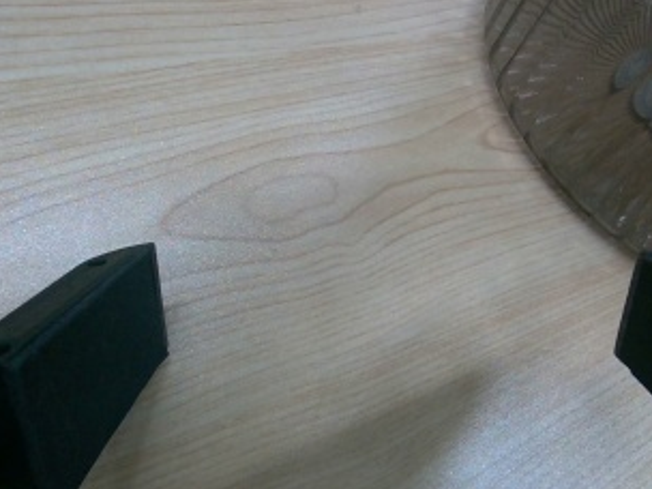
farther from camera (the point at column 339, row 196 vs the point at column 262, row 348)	the point at column 339, row 196
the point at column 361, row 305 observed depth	11.1cm
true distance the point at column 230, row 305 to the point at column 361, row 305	3.0cm
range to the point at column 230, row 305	10.4cm
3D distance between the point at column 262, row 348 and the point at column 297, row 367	0.9cm
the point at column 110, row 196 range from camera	10.8cm
